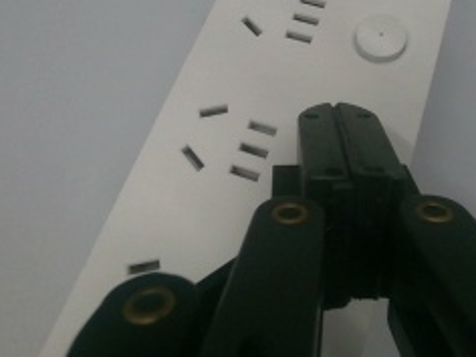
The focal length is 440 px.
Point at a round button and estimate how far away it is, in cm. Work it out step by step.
Location: (380, 41)
Endpoints: (355, 38), (406, 38)
Apparent size = 406 - 355 = 51 px
Physical size: about 1.4 cm
Distance = focal length * physical size / apparent size = 440 * 1.4 / 51 = 12.1 cm
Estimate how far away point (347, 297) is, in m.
0.077
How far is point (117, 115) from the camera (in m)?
0.154
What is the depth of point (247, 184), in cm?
10.9
